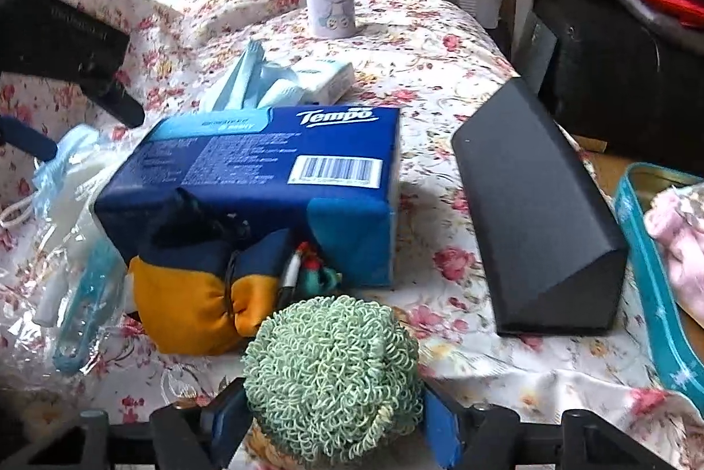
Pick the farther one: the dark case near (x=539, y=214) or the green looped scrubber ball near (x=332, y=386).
the dark case
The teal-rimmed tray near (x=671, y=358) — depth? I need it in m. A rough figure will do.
approximately 0.16 m
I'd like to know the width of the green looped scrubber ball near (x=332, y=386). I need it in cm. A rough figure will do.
approximately 5 cm
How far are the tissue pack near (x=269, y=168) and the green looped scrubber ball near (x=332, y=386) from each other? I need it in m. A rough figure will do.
approximately 0.11 m
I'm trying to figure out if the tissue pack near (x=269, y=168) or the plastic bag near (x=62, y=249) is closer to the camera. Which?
the tissue pack
